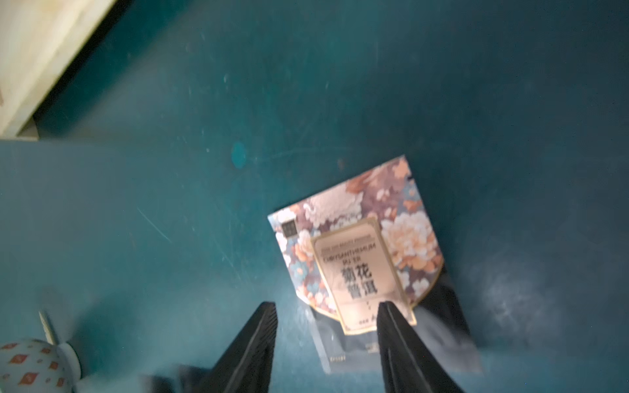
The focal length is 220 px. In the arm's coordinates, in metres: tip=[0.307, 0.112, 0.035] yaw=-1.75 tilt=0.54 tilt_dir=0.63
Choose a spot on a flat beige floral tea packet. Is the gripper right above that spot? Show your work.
Flat beige floral tea packet: at (357, 245)
Going straight down, the gripper lands at: (339, 288)
Gap right in the image ~ 0.010 m
Gap up in the image ~ 0.025 m
Image right, in the arm's axes = (cos(yaw), sin(yaw)) = (cos(-1.75), sin(-1.75)) = (-0.178, -0.984)
Image up, in the arm's axes = (-sin(yaw), cos(yaw)) = (0.984, -0.178)
Move = gap right * image right + gap up * image up = 0.010 * (-0.178, -0.984) + 0.025 * (0.984, -0.178) = (0.023, -0.014) m
New position = tip + move = (0.307, 0.112) + (0.023, -0.014) = (0.330, 0.098) m
Distance to move = sqrt(0.023**2 + (-0.014)**2) = 0.027 m
Lined up (within 0.02 m)? 0.027 >= 0.02, so no
